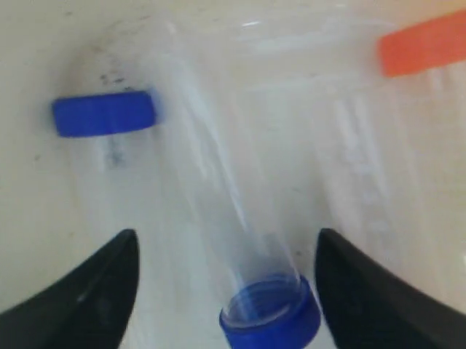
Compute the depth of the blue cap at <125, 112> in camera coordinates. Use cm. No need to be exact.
12
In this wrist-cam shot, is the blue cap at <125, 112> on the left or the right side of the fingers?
left
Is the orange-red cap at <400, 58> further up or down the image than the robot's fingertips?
up
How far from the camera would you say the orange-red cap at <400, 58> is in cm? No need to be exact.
11
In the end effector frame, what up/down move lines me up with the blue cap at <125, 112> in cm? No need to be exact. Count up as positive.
4
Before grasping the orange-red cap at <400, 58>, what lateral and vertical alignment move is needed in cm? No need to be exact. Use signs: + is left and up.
(-5, 6)
